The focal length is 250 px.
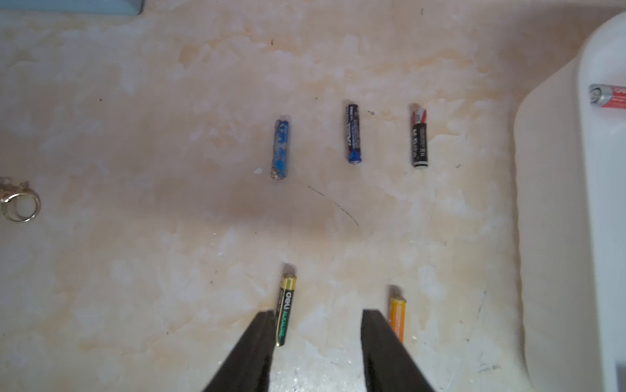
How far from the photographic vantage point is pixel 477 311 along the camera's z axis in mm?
180

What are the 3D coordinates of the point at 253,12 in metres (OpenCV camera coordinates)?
(-0.051, -0.149, 0.208)

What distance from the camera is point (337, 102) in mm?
199

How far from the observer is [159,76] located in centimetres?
20.4

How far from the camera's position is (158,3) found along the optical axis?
21.0cm

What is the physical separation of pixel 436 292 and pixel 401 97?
5.65 inches

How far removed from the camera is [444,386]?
0.177m

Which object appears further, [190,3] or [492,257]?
[190,3]

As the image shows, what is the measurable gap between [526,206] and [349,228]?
0.414 feet

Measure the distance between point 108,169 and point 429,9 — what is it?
0.967 feet

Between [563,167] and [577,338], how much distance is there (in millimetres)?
87

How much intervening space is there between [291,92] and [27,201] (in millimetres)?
224

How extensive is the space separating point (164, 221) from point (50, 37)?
0.606 feet

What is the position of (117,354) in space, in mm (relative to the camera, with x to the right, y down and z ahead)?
(-142, 107, 186)

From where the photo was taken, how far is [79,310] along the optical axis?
189mm

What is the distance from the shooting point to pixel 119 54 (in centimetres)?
20.7

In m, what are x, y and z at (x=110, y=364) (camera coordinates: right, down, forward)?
(-0.146, 0.113, 0.185)

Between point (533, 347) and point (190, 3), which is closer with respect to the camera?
point (533, 347)

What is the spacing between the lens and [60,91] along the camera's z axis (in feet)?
0.674

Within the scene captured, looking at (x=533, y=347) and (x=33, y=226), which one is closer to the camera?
(x=533, y=347)

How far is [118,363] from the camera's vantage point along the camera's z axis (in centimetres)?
18.5
